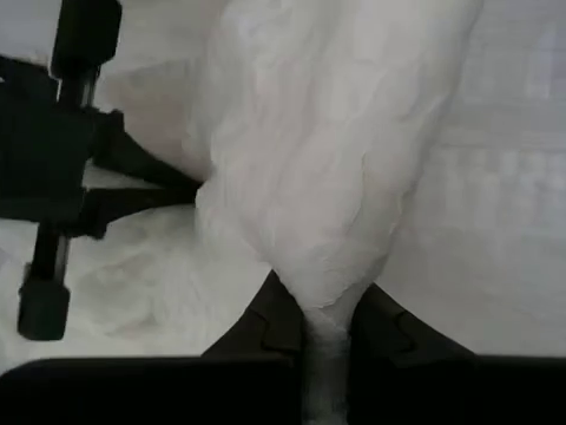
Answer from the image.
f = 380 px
Operator: Am I right that pixel column 553, row 21 is closer to the camera than pixel column 294, row 316, or not? Reply YES or NO.
Robot: NO.
Operator: What's the depth of pixel column 479, row 78 in this frame?
Robot: 231 millimeters.
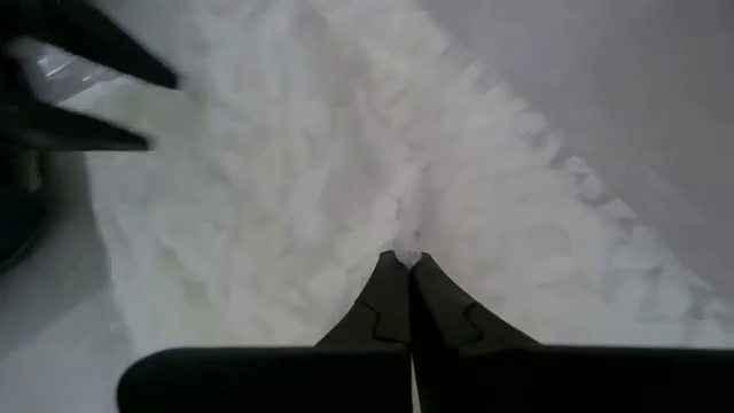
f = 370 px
Operator: Am I right that pixel column 611, row 233 is closer to the camera than pixel column 263, row 236, or not? Reply YES or NO.
Robot: YES.
Operator: What's the depth of pixel column 108, row 258 in this frame?
Robot: 213 millimeters.
